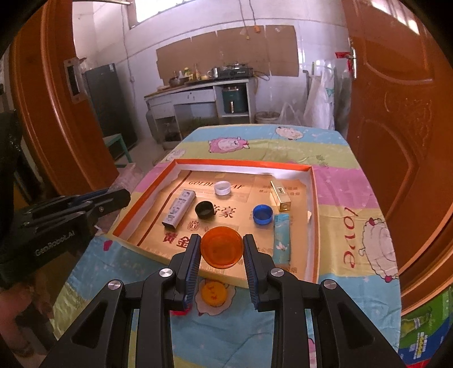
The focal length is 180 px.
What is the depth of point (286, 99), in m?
1.70
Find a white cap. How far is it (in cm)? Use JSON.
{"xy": [222, 188], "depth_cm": 31.5}
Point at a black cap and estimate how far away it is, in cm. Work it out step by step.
Location: (205, 209)
Opposite edges: (196, 214), (213, 205)
Size in the image = √((213 - 196)² + (214 - 205)²) = 19 px
Actual size ≈ 3.0 cm
Distance = focal length · actual size / size in the image = 180 · 3.0 / 19 = 28.4 cm
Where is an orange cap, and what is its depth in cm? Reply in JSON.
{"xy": [222, 247], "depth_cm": 11.4}
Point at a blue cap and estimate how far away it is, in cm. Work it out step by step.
Location: (262, 212)
Opposite edges: (252, 214), (272, 214)
Size in the image = 272 - 252 = 20 px
Actual size ≈ 3.0 cm
Distance = focal length · actual size / size in the image = 180 · 3.0 / 20 = 27.0 cm
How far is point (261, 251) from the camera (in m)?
0.22
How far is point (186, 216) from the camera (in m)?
0.29
